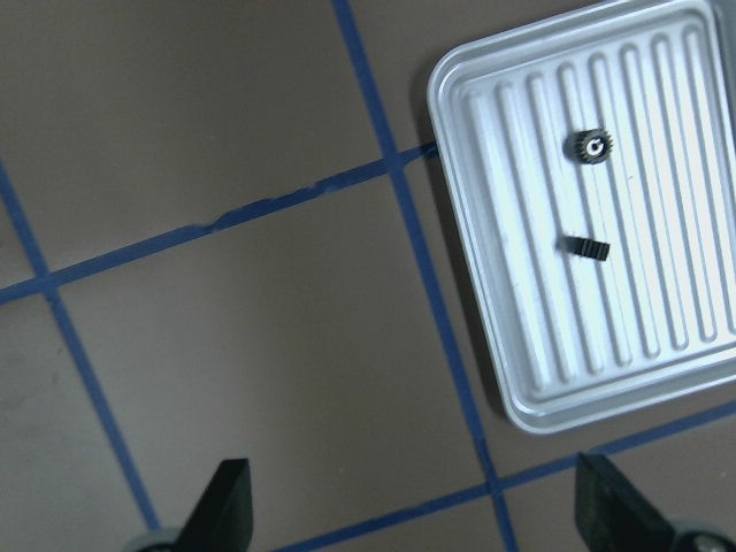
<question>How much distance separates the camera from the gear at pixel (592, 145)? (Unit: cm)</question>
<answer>Roughly 34 cm from the viewpoint.</answer>
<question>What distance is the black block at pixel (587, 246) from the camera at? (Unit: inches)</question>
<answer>The camera is 14 in from the black block at pixel (587, 246).</answer>
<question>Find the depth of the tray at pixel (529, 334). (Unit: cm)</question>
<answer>I'd estimate 37 cm.</answer>
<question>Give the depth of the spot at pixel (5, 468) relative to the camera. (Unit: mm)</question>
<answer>Roughly 376 mm from the viewpoint.</answer>
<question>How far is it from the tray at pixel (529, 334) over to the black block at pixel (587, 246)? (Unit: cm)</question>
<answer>They're about 7 cm apart.</answer>
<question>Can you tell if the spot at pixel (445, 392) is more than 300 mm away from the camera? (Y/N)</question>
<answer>Y</answer>
